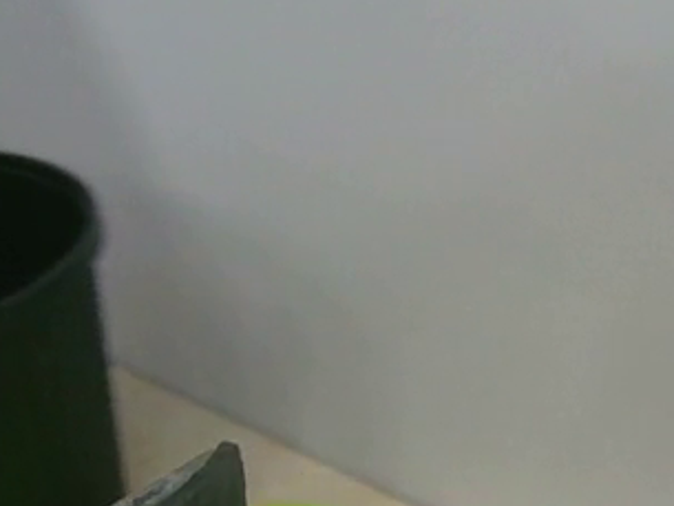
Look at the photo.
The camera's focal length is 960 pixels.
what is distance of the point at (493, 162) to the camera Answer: about 57.3 cm
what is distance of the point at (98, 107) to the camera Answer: about 79.1 cm
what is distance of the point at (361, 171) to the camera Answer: about 64.5 cm
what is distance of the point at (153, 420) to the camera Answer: about 86.1 cm
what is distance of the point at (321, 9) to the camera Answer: about 61.0 cm
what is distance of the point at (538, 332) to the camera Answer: about 60.4 cm
